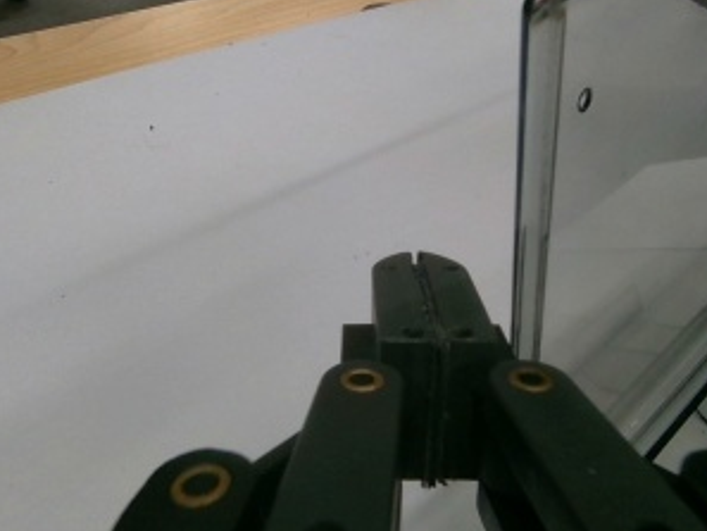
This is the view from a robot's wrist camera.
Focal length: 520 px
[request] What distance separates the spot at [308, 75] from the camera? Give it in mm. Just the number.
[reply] 308
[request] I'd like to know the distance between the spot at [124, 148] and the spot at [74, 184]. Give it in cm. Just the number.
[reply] 3.0
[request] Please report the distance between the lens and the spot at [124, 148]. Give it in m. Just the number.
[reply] 0.252
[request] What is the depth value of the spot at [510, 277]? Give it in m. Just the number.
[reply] 0.233
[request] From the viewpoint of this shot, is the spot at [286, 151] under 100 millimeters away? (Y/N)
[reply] N.
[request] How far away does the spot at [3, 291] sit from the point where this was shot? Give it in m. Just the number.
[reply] 0.199
